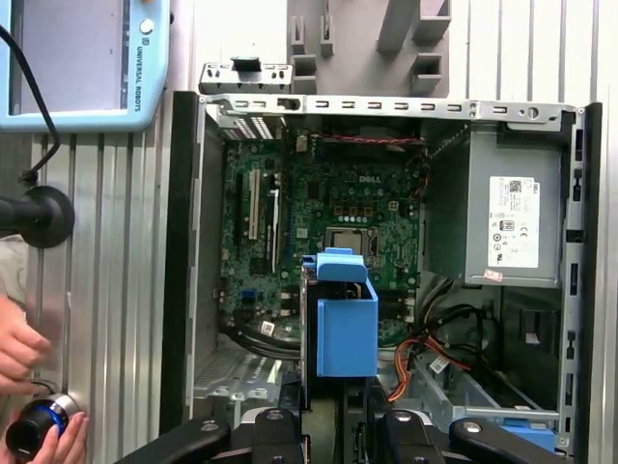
Depth order question: does the surface at (128, 189) come after the grey power-supply box at (511, 222) going away from the camera? Reply YES or NO. Answer: YES.
Depth order question: does the pendant at (76, 58) come after the surface at (178, 105) going away from the camera? Reply YES or NO. Answer: YES.
Depth order question: does the surface at (478, 225) come after the surface at (104, 280) going away from the camera? Reply YES or NO. Answer: NO.
Depth order question: does the surface at (440, 128) come after the surface at (369, 78) going away from the camera? Reply YES or NO. Answer: NO.
How far is the surface at (559, 71) from me, looking through this camera? Roughly is fine. Answer: It's 48 cm away.
